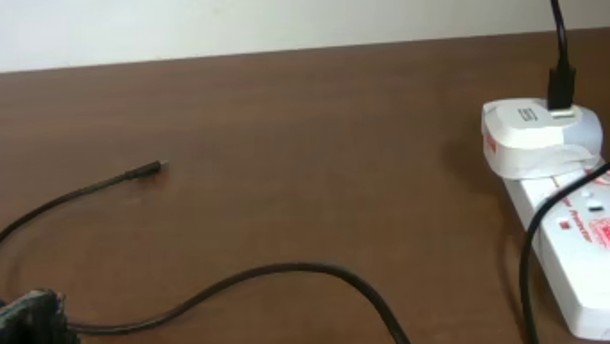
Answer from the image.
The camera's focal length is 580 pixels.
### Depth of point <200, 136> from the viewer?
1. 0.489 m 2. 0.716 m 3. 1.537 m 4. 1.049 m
1. 0.489 m

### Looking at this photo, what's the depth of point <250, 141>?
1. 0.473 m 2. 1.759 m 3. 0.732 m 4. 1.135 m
1. 0.473 m

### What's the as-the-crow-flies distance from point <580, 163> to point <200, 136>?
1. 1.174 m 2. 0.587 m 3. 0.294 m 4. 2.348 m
3. 0.294 m

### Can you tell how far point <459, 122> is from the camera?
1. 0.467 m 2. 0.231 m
1. 0.467 m

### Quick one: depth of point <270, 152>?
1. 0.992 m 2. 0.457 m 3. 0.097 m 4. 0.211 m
2. 0.457 m

